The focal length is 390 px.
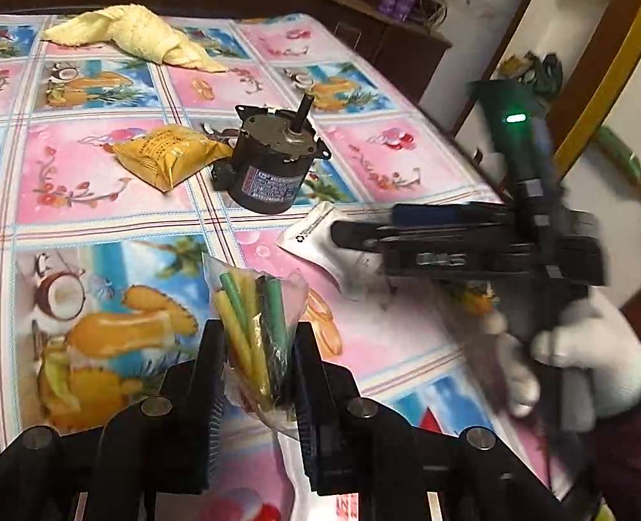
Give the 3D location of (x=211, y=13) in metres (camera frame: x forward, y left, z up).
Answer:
(1.094, 0.337, 0.834)

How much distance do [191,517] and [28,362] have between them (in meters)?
0.111

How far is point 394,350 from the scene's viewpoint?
0.836 ft

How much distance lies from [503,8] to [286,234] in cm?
163.0

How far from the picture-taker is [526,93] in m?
0.166

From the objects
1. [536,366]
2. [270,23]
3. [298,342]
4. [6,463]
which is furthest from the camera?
[270,23]

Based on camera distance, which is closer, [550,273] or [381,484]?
[381,484]

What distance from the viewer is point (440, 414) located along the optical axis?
235mm

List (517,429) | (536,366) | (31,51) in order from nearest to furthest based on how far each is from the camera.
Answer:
(536,366), (517,429), (31,51)

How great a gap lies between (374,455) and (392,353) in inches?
7.42

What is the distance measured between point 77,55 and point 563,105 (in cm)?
137.4

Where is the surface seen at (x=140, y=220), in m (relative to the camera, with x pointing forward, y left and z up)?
(0.239, 0.118, 0.026)

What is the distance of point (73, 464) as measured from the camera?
5.7 centimetres

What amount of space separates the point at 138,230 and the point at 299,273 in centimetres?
11.1

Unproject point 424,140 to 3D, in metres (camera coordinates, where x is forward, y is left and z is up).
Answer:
(0.448, -0.129, 0.141)

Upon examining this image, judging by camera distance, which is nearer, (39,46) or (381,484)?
(381,484)

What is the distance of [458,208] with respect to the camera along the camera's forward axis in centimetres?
28.0

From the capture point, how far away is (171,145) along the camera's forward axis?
0.250m

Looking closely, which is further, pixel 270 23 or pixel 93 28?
pixel 270 23

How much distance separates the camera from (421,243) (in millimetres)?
194

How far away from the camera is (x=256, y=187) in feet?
0.884

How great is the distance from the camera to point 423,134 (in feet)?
1.499

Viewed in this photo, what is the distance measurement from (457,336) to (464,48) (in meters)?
1.638
